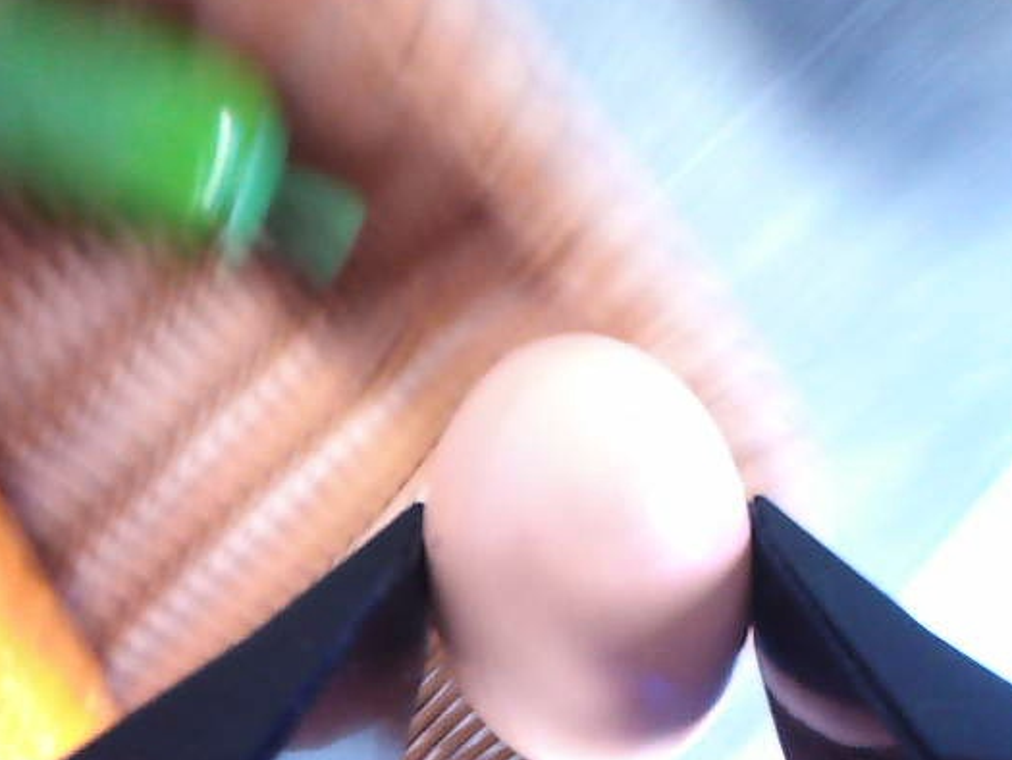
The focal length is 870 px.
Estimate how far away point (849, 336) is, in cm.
25.5
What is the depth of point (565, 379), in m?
0.10
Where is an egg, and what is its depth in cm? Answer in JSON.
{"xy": [590, 542], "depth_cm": 9.0}
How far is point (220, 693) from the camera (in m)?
0.08
